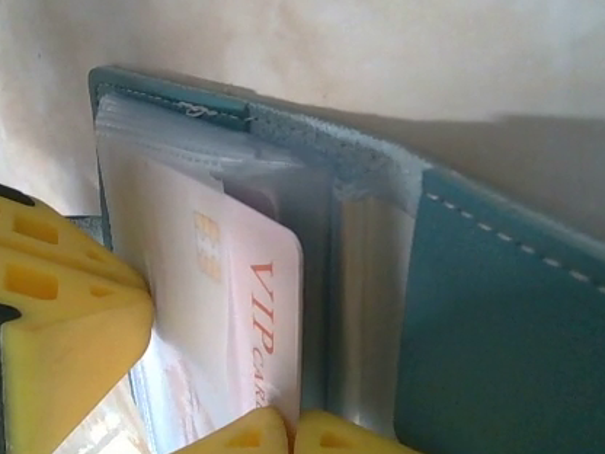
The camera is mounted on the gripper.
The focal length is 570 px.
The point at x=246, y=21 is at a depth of 97 millimetres.
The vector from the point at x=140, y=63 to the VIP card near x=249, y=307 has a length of 65 millimetres.
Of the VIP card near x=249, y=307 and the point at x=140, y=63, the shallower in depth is the VIP card near x=249, y=307.
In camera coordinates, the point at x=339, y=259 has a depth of 89 millimetres.
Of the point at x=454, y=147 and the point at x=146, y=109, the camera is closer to the point at x=454, y=147.
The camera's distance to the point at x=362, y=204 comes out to 85 millimetres.
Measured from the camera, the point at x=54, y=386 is 102 millimetres away.
